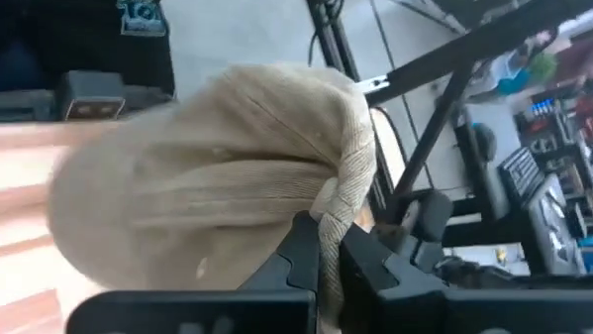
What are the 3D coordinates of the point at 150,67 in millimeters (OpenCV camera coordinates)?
(-285, -193, 622)

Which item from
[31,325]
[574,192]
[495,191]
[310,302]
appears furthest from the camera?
[574,192]

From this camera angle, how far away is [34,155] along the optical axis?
0.27 metres

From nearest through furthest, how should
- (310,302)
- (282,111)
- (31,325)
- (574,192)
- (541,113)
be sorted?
(310,302)
(282,111)
(31,325)
(574,192)
(541,113)

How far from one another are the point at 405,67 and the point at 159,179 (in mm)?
469

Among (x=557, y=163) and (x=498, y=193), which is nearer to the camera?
(x=498, y=193)

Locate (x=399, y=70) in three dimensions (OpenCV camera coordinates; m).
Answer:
(0.167, -0.156, 0.523)

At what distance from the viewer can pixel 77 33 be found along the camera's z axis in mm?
554

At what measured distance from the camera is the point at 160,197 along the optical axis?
0.14 m

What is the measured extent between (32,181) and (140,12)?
46.1 centimetres

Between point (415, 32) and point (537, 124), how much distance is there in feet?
4.87

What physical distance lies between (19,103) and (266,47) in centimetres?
162.0

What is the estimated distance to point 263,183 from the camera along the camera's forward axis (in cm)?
12.6

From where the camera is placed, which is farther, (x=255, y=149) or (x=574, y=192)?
(x=574, y=192)

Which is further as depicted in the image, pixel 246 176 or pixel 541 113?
pixel 541 113

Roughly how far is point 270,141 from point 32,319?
26.3 cm

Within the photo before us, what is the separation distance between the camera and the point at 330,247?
0.09 meters

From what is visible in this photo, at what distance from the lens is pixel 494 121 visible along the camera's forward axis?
1.13m

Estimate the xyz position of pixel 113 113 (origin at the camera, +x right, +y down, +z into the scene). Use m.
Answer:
(-0.176, -0.051, 0.304)

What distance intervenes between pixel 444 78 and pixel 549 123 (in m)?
3.27

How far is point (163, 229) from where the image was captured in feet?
0.47

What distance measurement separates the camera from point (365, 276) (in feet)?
0.21

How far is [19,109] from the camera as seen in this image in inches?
10.78
